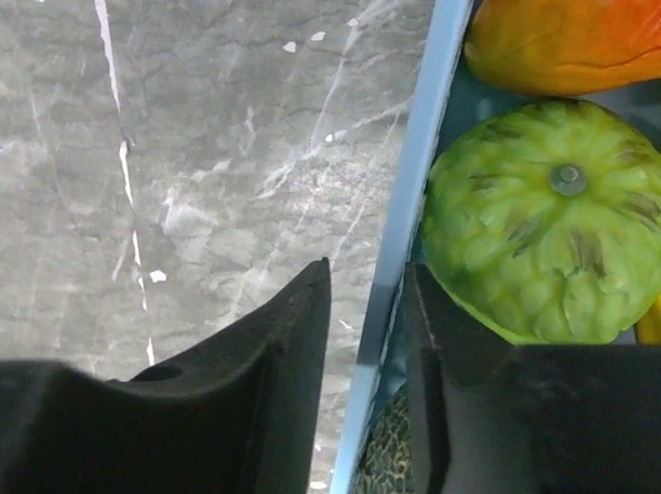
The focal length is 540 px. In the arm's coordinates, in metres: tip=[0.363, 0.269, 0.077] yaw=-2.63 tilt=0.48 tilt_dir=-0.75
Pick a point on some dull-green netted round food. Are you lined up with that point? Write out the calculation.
Dull-green netted round food: pixel (552, 210)
Where the gripper would land: (401, 184)
Gap right in the image ≈ 0.048 m
Gap up in the image ≈ 0.019 m (as if seen from straight overhead; perspective puts the point's pixel below the landing spot)
Image right, in the arm's axes = (cos(yaw), sin(yaw)) = (cos(-2.63), sin(-2.63)) = (-0.872, -0.490)
Image up, in the arm's axes = (-sin(yaw), cos(yaw)) = (0.490, -0.872)
Move = gap right × image right + gap up × image up = 0.048 × (-0.872, -0.490) + 0.019 × (0.490, -0.872) = (-0.033, -0.040) m
New position = tip + move = (0.363, 0.269) + (-0.033, -0.040) = (0.330, 0.229) m
Length of the move = √((-0.033)² + (-0.040)²) = 0.052 m
Lined up (within 0.02 m)? 0.052 ≥ 0.02, so no
